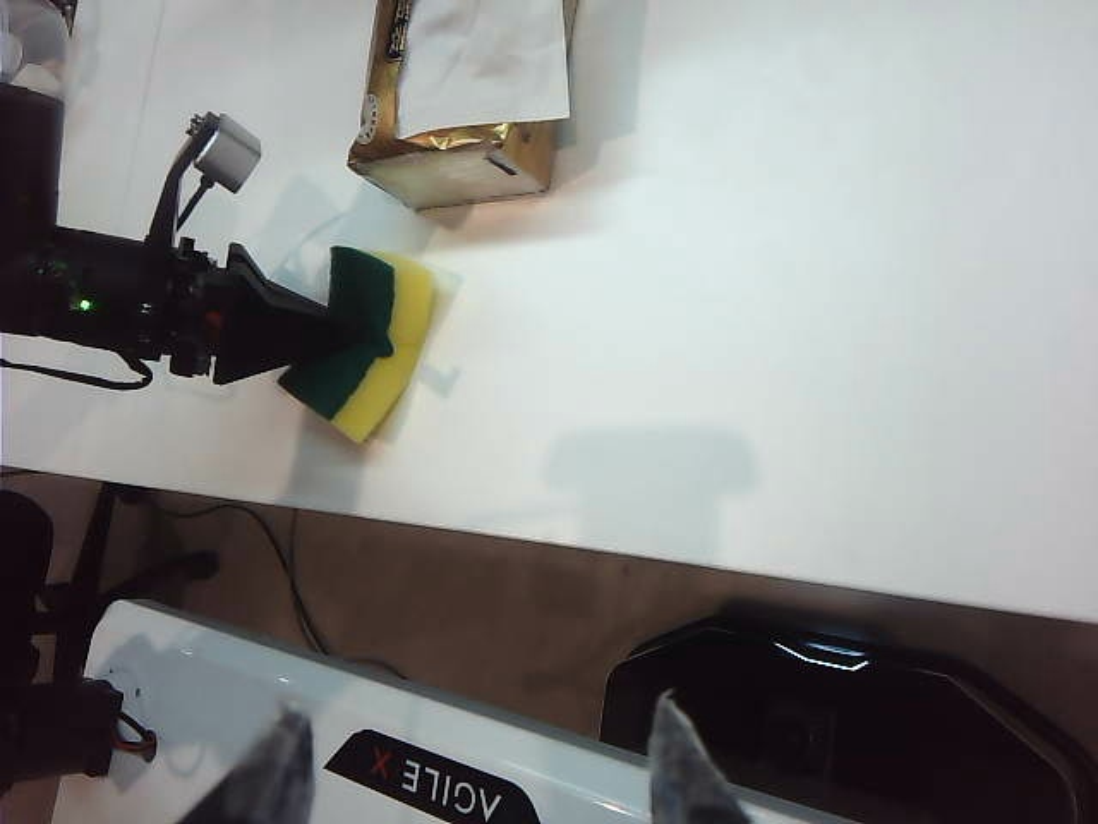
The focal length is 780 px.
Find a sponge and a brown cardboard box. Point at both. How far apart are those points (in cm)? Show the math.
Sponge: at (383, 292), depth ≈ 42.6 cm
Brown cardboard box: at (464, 163), depth ≈ 38.2 cm
Difference across the image ≈ 7.5 cm
Depth difference = 42.6 − 38.2 = 4.4 cm
Distance = √(difference across the image² + depth difference²) = √(7.5² + 4.4²) = 8.7 cm
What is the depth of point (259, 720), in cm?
45.6
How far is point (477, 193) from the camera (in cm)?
41.7
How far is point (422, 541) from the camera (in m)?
1.44
